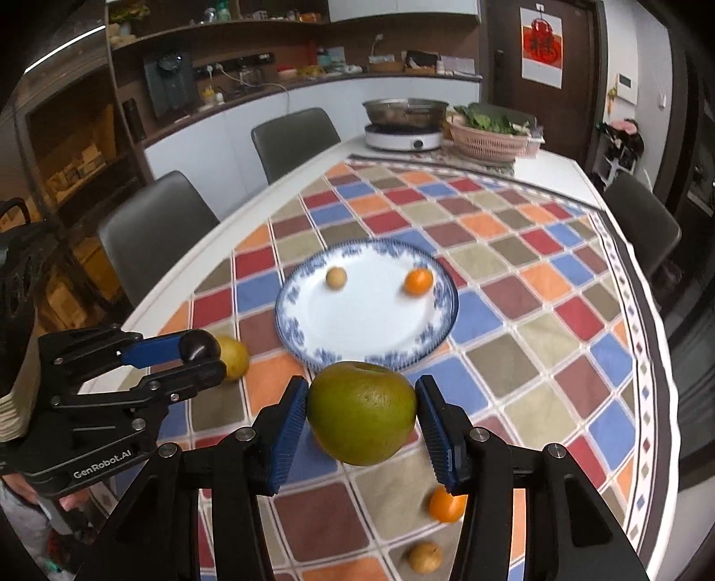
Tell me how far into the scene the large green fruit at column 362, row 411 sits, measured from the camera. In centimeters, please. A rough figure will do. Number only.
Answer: 9
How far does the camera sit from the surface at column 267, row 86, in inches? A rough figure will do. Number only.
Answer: 42
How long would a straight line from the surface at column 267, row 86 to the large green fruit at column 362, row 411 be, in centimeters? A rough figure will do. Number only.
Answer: 164
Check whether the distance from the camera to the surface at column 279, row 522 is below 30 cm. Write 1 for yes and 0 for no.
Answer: 1
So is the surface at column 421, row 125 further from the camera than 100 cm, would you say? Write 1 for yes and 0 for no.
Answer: 0
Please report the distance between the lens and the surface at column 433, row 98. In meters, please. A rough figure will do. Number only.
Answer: 1.40
